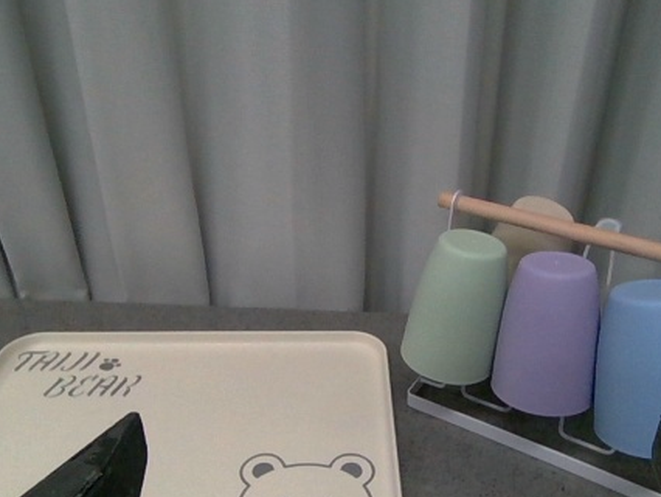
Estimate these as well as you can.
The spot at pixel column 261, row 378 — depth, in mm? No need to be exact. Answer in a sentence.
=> Relative to the camera, the spot at pixel column 261, row 378 sits at a depth of 576 mm.
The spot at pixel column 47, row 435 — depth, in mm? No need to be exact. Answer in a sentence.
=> Relative to the camera, the spot at pixel column 47, row 435 sits at a depth of 514 mm.
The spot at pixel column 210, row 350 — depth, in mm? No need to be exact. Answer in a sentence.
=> Relative to the camera, the spot at pixel column 210, row 350 sits at a depth of 619 mm.
